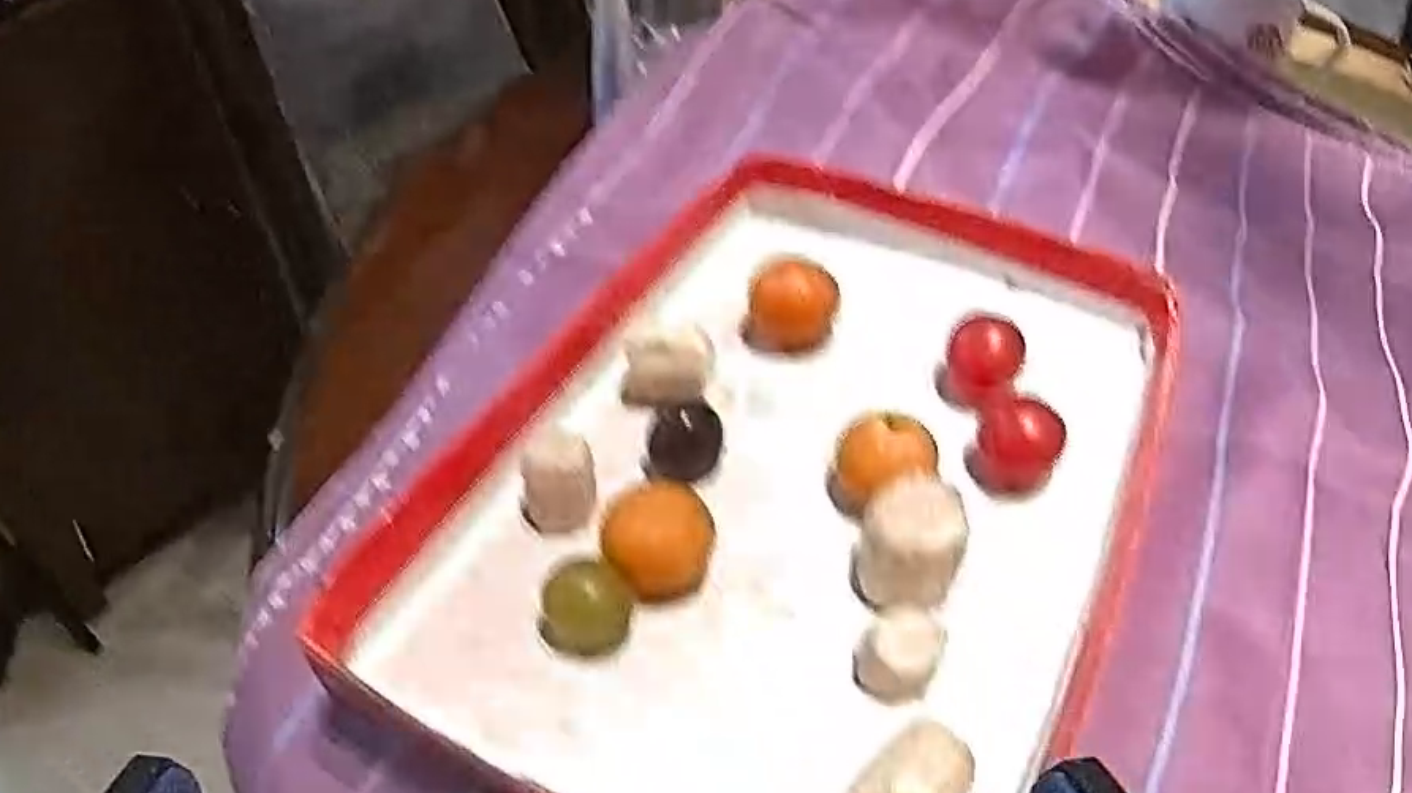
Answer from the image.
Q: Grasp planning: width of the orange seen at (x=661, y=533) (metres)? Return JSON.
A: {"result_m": 0.031}
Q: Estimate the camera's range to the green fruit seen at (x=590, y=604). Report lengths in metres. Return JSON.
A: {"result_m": 0.277}
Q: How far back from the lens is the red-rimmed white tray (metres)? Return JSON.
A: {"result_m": 0.260}
